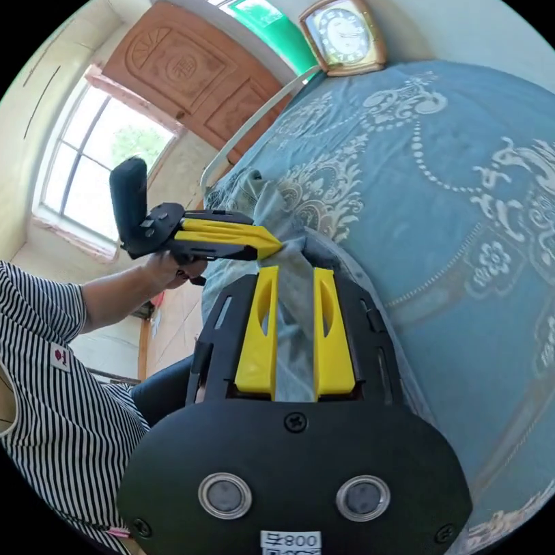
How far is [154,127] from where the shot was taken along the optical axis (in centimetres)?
202.5

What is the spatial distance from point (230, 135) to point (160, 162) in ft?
4.800

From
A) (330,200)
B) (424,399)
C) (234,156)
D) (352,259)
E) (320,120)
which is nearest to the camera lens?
(424,399)

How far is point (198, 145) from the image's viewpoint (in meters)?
2.364

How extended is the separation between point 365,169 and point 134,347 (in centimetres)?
427.9

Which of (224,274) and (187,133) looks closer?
(224,274)

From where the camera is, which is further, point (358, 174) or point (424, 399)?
point (358, 174)

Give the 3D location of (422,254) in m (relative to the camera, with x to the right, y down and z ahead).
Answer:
(0.186, -0.028, 0.202)

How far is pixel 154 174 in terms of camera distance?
2481mm

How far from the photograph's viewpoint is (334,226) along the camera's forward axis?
322mm

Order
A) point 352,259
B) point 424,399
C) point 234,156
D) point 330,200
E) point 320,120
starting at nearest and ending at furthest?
point 424,399
point 352,259
point 330,200
point 320,120
point 234,156

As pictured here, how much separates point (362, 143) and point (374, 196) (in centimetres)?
18.1

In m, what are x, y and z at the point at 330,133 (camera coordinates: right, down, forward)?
(0.141, -0.407, 0.439)

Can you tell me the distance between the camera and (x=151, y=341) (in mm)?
3018

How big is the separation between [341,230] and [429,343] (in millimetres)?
219

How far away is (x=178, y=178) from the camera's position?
2.665 meters

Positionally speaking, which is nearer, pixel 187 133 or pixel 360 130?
pixel 360 130

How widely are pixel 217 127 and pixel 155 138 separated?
4.683 ft

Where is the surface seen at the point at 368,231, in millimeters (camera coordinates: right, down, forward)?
(141, -71, 270)

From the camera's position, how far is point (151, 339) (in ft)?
10.051

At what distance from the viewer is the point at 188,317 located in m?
2.081

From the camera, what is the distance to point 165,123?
1.930 m

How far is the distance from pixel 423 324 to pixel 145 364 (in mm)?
4189
